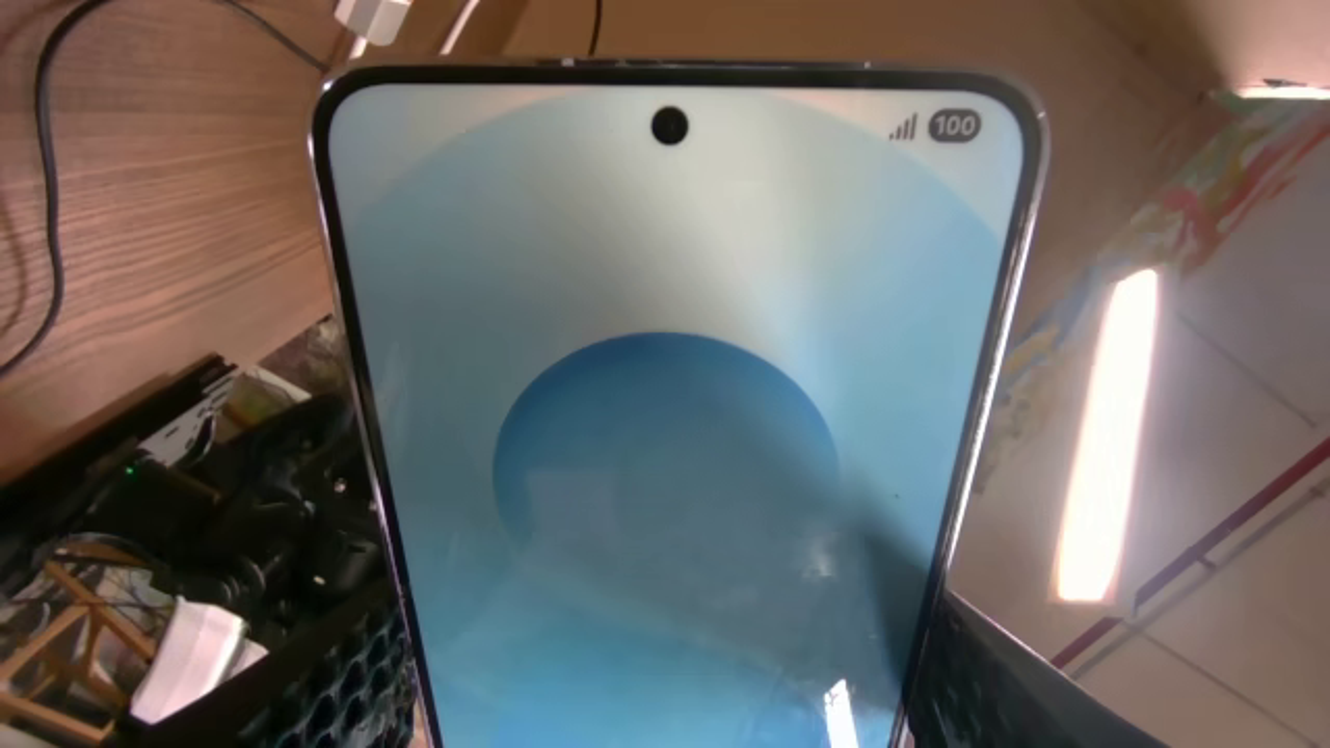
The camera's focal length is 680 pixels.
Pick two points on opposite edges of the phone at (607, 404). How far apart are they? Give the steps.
True size ≈ 7.2 cm
Endpoints: (358, 404), (986, 404)
Size in the image = 986 − 358 = 628 px
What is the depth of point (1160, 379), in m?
2.64
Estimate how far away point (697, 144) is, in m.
0.07
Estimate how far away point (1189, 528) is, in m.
2.44
